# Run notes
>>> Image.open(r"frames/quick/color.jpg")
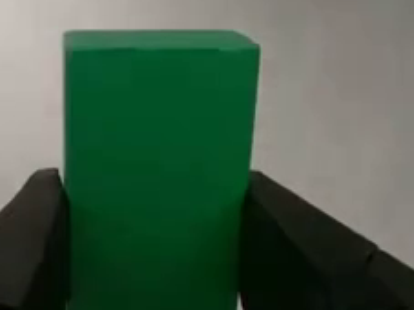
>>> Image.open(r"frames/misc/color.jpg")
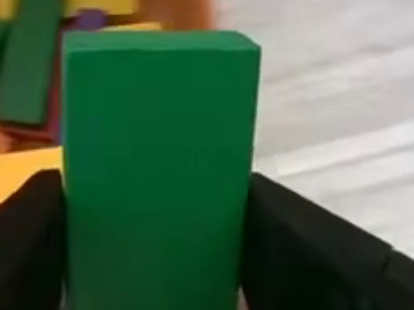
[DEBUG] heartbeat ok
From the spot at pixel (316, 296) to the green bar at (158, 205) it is 3.0 centimeters.
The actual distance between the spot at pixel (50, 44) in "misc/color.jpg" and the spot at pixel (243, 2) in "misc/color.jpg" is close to 10.8 centimeters.
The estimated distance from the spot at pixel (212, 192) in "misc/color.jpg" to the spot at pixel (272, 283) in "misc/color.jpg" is 1.7 centimeters.
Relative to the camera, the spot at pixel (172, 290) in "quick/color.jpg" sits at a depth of 9.9 centimeters.
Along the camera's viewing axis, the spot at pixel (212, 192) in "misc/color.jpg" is 9.8 centimeters out.
